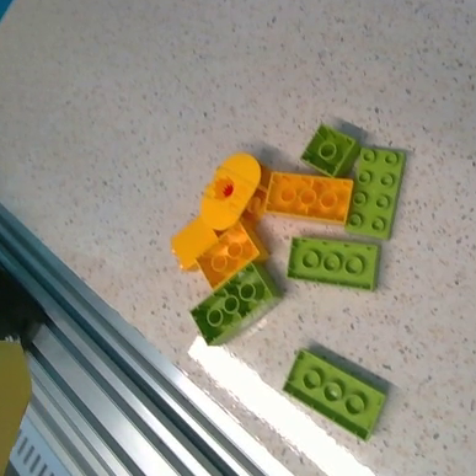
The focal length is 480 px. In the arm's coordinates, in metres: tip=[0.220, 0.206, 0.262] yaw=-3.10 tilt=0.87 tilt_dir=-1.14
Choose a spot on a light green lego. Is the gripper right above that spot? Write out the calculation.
Light green lego: pixel (380, 167)
Spot straight below the gripper: (426, 351)
Offset right in the picture ≈ -0.017 m
Offset up in the picture ≈ 0.126 m
Picture right, in the arm's axes = (cos(yaw), sin(yaw)) = (cos(-3.10), sin(-3.10)) = (-0.999, -0.042)
Picture up, in the arm's axes = (-sin(yaw), cos(yaw)) = (0.042, -0.999)
Move = offset right · picture right + offset up · picture up = -0.017 · (-0.999, -0.042) + 0.126 · (0.042, -0.999) = (0.022, -0.125) m
Goal = tip + move = (0.220, 0.206) + (0.022, -0.125) = (0.242, 0.081) m
Distance to move = √(0.022² + (-0.125)²) = 0.127 m
Lined up (within 0.02 m)? 0.127 ≥ 0.02, so no
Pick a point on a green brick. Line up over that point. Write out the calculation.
Green brick: pixel (317, 383)
Spot straight below the gripper: (426, 351)
Offset right in the picture ≈ -0.072 m
Offset up in the picture ≈ -0.020 m
Picture right, in the arm's axes = (cos(yaw), sin(yaw)) = (cos(-3.10), sin(-3.10)) = (-0.999, -0.042)
Picture up, in the arm's axes = (-sin(yaw), cos(yaw)) = (0.042, -0.999)
Move = offset right · picture right + offset up · picture up = -0.072 · (-0.999, -0.042) + (-0.020) · (0.042, -0.999) = (0.071, 0.023) m
Goal = tip + move = (0.220, 0.206) + (0.071, 0.023) = (0.291, 0.229) m
Distance to move = √(0.071² + 0.023²) = 0.075 m
Lined up to begin with (within 0.02 m)? 0.075 ≥ 0.02, so no
